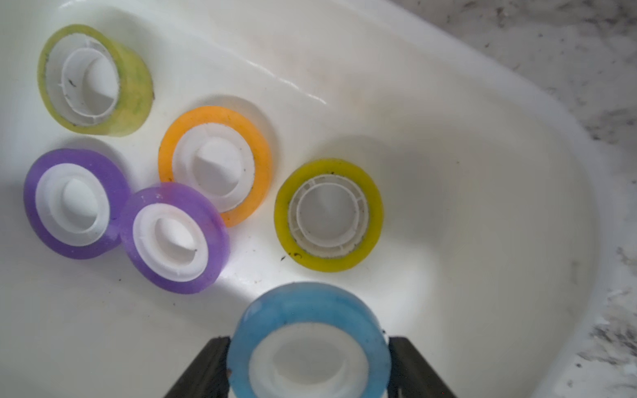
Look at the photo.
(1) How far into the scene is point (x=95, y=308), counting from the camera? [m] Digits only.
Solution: 0.133
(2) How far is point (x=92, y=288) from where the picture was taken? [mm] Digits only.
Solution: 141
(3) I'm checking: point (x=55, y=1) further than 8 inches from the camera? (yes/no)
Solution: No
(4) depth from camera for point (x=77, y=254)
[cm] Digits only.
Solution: 13.6
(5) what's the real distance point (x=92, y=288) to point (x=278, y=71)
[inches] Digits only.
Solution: 5.7
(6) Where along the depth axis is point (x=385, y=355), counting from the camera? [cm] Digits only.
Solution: 8.2
